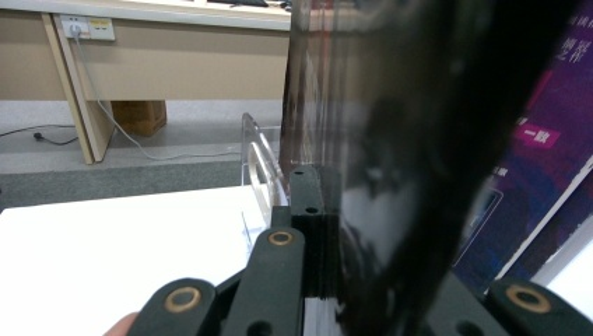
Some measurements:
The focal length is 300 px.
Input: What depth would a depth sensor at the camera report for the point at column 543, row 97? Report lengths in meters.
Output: 0.177 metres
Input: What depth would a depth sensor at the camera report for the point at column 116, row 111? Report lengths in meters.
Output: 1.686 metres
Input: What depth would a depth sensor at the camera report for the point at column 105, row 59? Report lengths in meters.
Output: 1.262 metres
